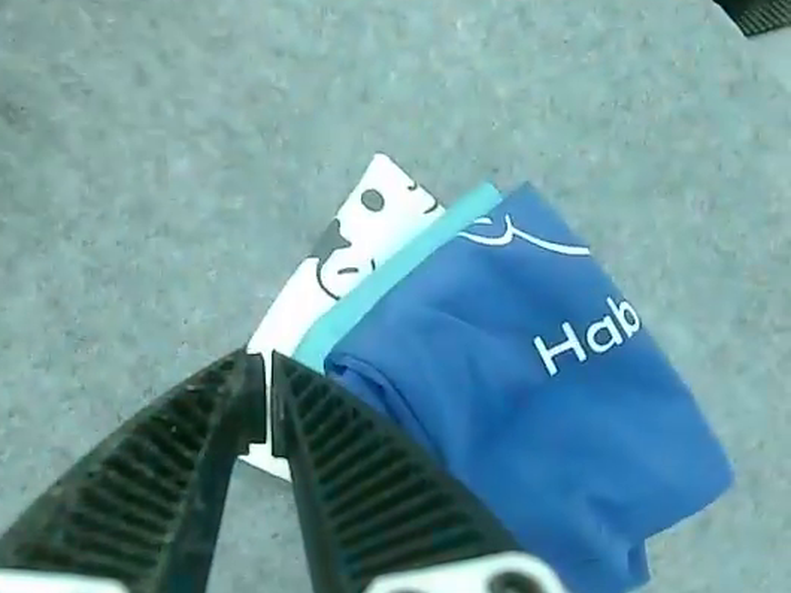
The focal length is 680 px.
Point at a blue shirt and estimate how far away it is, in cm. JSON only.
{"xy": [508, 354], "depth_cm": 27.2}
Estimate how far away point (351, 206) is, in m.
0.300
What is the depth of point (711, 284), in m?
0.375
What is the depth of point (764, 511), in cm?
39.4
